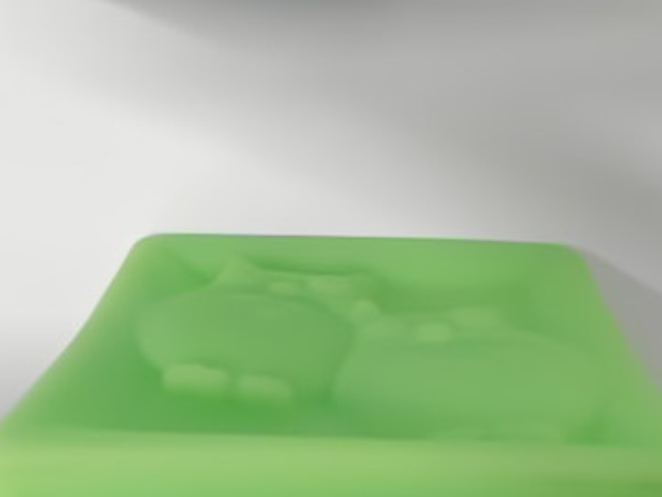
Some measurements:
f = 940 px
- Tell me: the surface at column 440, row 418 or the surface at column 351, row 271, which is nearer the camera?
- the surface at column 440, row 418
- Estimate depth: the surface at column 140, row 496. In mm, please.
- around 71 mm
- How far back from the lens is the surface at column 540, row 271, in mm?
- around 103 mm
